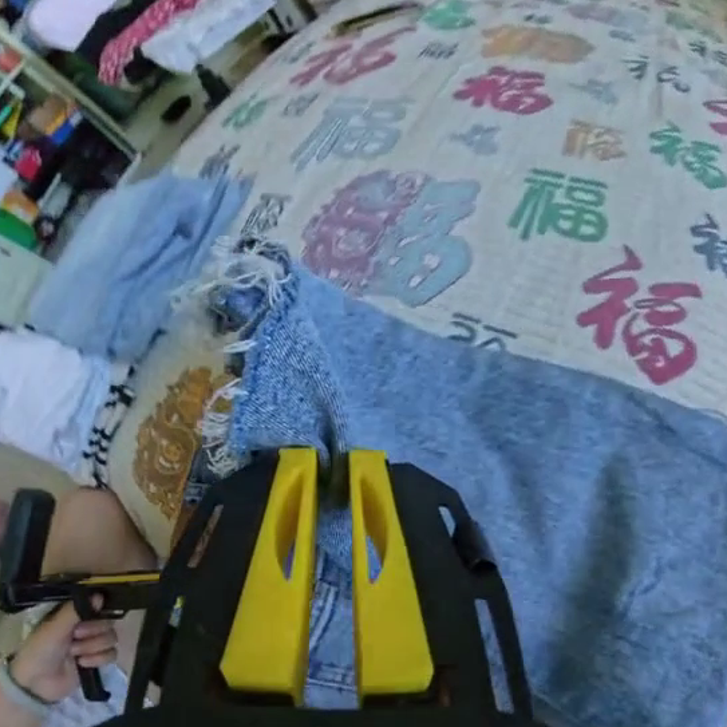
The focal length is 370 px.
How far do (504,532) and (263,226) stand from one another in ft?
1.34

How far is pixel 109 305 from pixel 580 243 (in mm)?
491

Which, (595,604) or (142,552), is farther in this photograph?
(142,552)

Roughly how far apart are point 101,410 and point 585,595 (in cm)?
52.3

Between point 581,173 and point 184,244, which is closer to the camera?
point 581,173

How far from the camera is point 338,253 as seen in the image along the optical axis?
38.7 centimetres

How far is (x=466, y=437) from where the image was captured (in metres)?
0.25

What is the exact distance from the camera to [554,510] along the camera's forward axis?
0.22 meters

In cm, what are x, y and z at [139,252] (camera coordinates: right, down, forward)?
(-26.1, -14.7, 40.3)

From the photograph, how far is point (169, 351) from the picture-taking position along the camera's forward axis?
1.381 feet

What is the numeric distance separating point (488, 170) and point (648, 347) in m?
0.24

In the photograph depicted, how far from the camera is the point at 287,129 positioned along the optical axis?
516 millimetres

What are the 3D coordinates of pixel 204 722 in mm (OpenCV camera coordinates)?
(-23, 50, 34)

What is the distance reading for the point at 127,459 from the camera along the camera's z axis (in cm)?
37.4

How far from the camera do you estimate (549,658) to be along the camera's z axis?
0.18 m

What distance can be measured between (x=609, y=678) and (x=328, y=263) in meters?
0.42

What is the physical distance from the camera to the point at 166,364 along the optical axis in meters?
0.41

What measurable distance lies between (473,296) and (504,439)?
133 millimetres

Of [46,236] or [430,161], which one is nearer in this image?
[430,161]

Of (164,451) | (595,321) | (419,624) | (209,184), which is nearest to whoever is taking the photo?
(419,624)

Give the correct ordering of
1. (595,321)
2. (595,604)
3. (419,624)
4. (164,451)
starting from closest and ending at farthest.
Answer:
1. (419,624)
2. (595,604)
3. (595,321)
4. (164,451)

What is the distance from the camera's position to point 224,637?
0.171 feet

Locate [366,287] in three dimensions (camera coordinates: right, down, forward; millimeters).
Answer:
(3, -73, 360)
